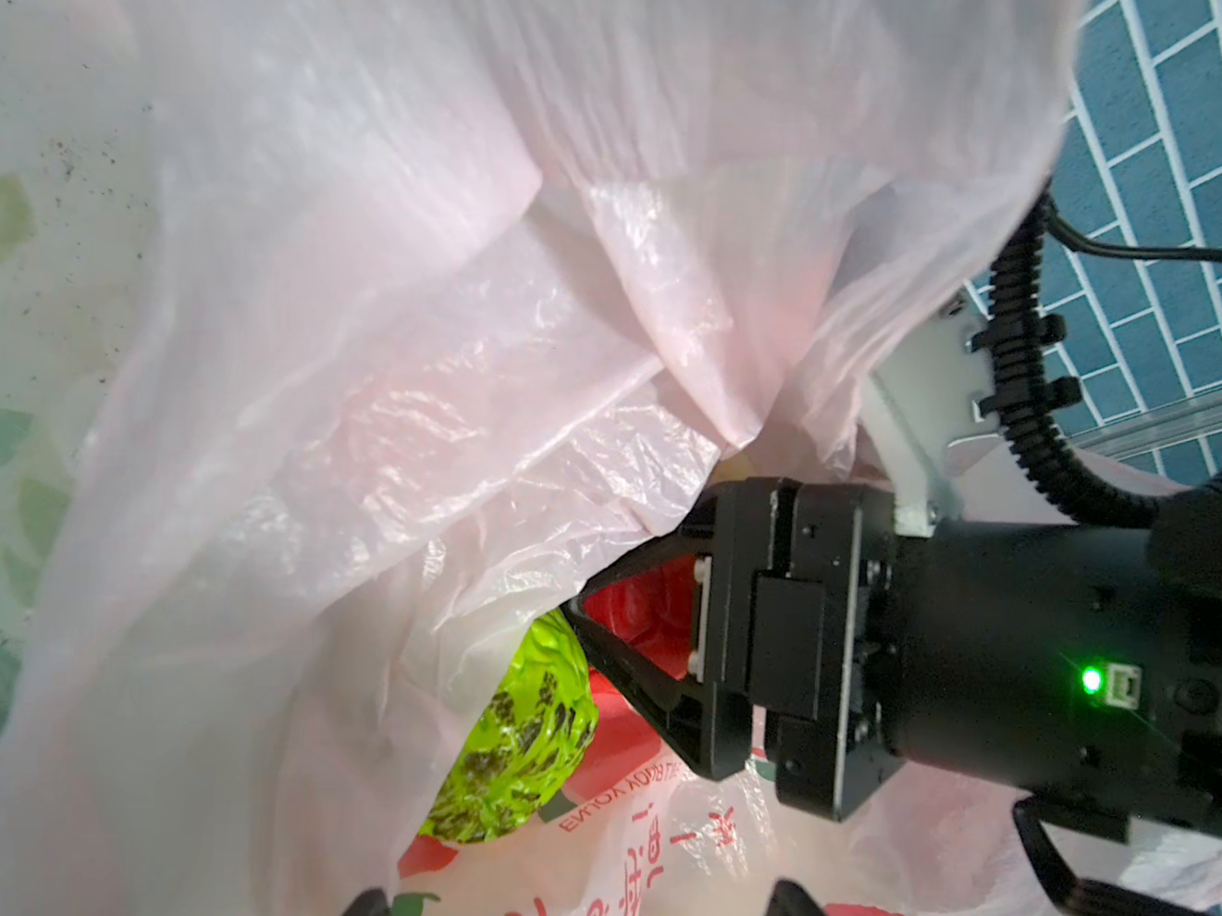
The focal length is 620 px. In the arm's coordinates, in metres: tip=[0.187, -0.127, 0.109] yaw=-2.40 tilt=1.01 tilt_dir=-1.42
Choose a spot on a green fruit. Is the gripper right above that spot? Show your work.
Green fruit: pixel (520, 743)
Spot straight below the gripper: (309, 851)
Gap right in the picture: about 0.028 m
Gap up in the picture: about 0.025 m
Picture right, in the arm's axes = (cos(yaw), sin(yaw)) = (cos(-2.40), sin(-2.40)) = (-0.737, -0.675)
Picture up, in the arm's axes = (-sin(yaw), cos(yaw)) = (0.675, -0.737)
Move = gap right * picture right + gap up * picture up = 0.028 * (-0.737, -0.675) + 0.025 * (0.675, -0.737) = (-0.004, -0.037) m
Target = tip + move = (0.187, -0.127) + (-0.004, -0.037) = (0.183, -0.164) m
Length of the move = sqrt((-0.004)^2 + (-0.037)^2) = 0.037 m
Lined up (within 0.02 m)? 0.037 >= 0.02, so no
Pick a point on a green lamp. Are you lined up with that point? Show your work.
Green lamp: pixel (1091, 681)
Spot straight below the gripper: (309, 851)
Gap right in the picture: about 0.048 m
Gap up in the picture: about 0.030 m
Picture right, in the arm's axes = (cos(yaw), sin(yaw)) = (cos(-2.40), sin(-2.40)) = (-0.737, -0.675)
Picture up, in the arm's axes = (-sin(yaw), cos(yaw)) = (0.675, -0.737)
Move = gap right * picture right + gap up * picture up = 0.048 * (-0.737, -0.675) + 0.030 * (0.675, -0.737) = (-0.015, -0.055) m
Target = tip + move = (0.187, -0.127) + (-0.015, -0.055) = (0.172, -0.182) m
Length of the move = sqrt((-0.015)^2 + (-0.055)^2) = 0.057 m
Lined up (within 0.02 m)? 0.057 >= 0.02, so no
